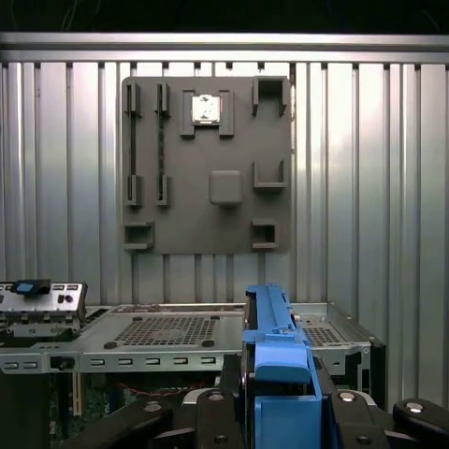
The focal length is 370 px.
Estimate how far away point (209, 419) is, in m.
0.093
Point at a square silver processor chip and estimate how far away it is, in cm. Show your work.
Location: (205, 105)
Opposite edges: (206, 94), (206, 123)
Size in the image = 123 - 94 = 29 px
Actual size ≈ 3.5 cm
Depth = focal length * actual size / size in the image = 370 * 3.5 / 29 = 44.7 cm
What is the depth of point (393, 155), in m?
0.468
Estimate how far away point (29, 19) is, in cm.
127.4
